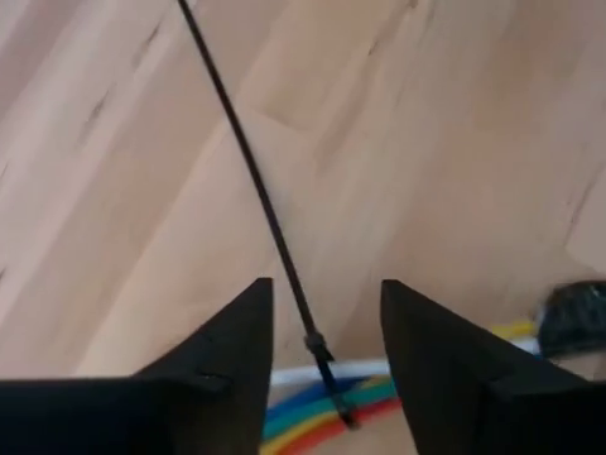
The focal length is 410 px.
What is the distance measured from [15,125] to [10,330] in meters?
0.097

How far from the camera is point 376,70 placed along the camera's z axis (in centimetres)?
16.9

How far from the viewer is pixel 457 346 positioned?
70 millimetres

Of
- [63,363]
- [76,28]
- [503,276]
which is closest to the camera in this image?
[503,276]

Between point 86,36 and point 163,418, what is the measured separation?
21.8 centimetres

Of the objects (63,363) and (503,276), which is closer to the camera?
(503,276)

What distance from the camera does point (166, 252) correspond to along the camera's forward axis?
16.9 centimetres

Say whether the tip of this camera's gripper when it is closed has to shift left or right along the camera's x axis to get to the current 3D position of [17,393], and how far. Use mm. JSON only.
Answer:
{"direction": "left", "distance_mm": 32}

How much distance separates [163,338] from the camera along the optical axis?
0.162m

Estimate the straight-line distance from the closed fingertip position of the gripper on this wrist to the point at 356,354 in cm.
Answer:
4.9

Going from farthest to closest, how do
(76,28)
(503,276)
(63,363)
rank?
(76,28) → (63,363) → (503,276)

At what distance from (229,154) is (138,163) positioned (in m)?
0.042

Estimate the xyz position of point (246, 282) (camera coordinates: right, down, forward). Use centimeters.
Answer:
(-2.2, 2.2, 16.1)

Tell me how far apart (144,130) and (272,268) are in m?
0.086

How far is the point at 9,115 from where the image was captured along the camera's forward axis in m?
0.196

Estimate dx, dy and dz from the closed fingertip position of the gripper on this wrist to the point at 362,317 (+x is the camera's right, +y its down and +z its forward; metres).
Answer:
(0.014, 0.013, 0.042)

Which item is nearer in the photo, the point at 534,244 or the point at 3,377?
the point at 534,244

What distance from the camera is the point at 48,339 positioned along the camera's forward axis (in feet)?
0.557

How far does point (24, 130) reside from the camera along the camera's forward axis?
193 mm

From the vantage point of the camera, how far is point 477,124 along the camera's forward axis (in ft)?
0.519

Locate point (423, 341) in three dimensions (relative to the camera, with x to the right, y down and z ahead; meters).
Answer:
(0.023, 0.022, 0.078)

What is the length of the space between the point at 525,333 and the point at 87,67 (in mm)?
219

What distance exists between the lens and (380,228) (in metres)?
0.156

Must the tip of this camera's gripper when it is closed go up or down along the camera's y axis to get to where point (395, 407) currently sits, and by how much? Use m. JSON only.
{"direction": "down", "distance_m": 0.043}

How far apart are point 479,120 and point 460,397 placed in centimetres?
12.3

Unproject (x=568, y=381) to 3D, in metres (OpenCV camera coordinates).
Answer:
(0.038, 0.022, 0.059)

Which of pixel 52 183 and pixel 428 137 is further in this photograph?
pixel 52 183
